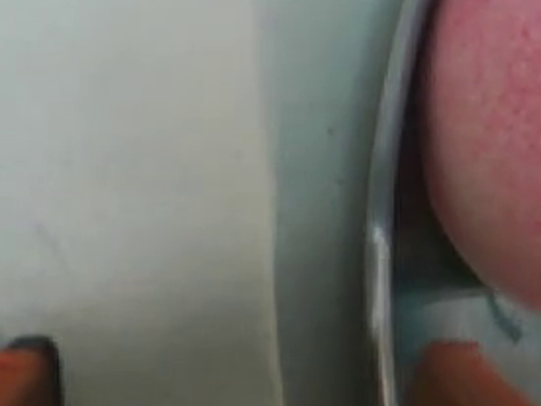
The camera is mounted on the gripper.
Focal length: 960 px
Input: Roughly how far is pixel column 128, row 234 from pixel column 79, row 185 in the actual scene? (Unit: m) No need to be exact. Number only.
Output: 0.01
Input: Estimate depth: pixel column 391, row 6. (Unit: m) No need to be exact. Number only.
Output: 0.17
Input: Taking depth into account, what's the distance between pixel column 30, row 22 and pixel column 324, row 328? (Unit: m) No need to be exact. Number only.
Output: 0.07
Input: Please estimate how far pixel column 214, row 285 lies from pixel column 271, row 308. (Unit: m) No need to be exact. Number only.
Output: 0.01
